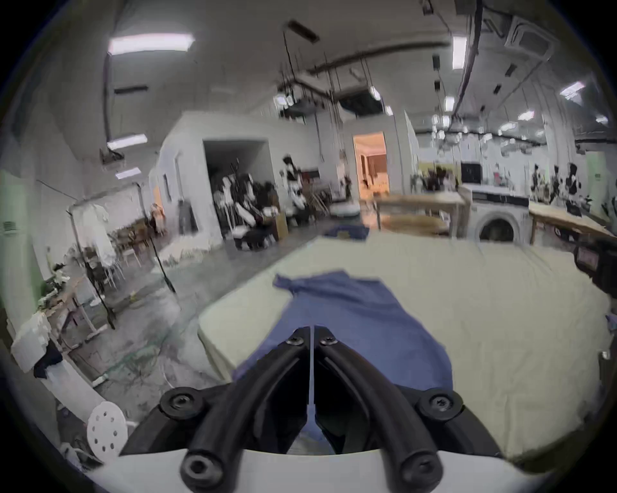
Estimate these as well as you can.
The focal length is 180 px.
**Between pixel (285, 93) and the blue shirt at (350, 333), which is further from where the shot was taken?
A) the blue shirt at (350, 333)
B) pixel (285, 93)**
B

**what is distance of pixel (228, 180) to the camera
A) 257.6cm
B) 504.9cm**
A

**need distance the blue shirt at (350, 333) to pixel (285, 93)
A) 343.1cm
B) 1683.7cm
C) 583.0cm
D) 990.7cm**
C

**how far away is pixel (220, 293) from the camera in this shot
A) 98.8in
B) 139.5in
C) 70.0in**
C

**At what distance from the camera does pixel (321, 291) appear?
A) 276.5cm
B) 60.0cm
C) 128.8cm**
B

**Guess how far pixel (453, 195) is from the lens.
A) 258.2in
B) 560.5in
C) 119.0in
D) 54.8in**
D

